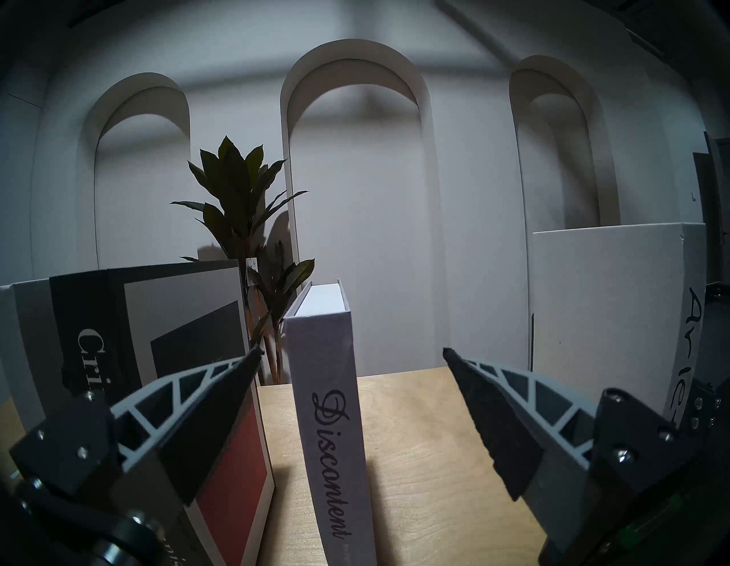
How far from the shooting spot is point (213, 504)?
155 mm

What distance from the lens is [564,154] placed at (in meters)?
1.67

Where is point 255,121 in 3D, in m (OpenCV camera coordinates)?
(-0.526, -0.818, 1.337)

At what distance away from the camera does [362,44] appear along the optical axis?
4.513 ft

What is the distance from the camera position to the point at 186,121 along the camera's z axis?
4.847ft

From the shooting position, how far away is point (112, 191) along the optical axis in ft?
4.82

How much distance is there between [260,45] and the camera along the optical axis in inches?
51.17

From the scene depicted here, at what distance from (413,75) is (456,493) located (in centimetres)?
183.8

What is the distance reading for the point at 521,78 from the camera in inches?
63.16

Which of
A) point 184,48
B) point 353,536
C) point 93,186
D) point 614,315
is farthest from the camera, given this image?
point 93,186

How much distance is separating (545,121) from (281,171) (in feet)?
5.75

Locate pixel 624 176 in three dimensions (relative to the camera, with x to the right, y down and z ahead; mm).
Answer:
(1785, -701, 1511)

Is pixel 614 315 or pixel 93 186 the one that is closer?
pixel 614 315

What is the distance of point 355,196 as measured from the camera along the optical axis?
1.60m

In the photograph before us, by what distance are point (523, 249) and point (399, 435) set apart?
1.48 metres

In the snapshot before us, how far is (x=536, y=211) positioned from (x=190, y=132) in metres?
2.09

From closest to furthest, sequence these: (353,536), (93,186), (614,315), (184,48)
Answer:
(353,536)
(614,315)
(184,48)
(93,186)

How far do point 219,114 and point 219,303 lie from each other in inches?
60.34

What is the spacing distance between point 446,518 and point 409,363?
150.6cm

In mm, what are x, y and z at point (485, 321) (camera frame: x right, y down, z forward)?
(718, 227, 1520)

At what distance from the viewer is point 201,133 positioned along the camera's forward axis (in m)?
1.32

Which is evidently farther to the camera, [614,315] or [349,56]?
[349,56]
